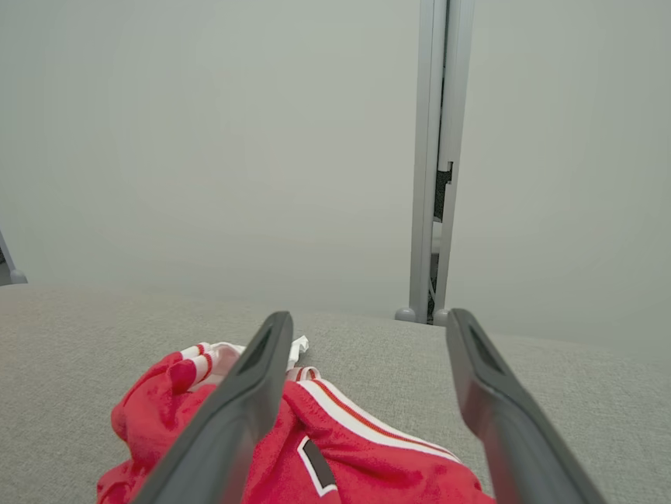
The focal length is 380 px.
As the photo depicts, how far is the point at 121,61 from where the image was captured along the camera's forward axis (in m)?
0.706

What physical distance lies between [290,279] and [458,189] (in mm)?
352

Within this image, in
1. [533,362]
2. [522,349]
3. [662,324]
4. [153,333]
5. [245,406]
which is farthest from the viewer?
[662,324]

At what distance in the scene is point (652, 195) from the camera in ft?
1.702

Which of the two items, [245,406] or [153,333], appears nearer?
[245,406]

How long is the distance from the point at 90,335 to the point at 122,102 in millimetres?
505

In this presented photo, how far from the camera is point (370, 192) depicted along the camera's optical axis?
25.61 inches

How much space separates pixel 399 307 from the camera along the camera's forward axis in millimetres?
704

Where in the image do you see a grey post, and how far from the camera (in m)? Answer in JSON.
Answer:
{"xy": [425, 158], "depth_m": 0.609}

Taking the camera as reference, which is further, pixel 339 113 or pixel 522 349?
pixel 339 113

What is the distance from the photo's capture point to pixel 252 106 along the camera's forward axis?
66.3 cm

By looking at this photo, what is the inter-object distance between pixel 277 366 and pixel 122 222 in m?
0.855

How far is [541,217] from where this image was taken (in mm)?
581

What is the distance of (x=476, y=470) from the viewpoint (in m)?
0.215

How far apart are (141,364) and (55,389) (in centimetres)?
6.3

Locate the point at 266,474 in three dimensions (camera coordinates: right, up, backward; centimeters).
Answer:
(-3.1, -9.9, -16.4)

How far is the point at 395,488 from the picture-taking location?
16.2 cm

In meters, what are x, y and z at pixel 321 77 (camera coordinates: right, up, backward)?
(-0.021, 0.266, -0.616)
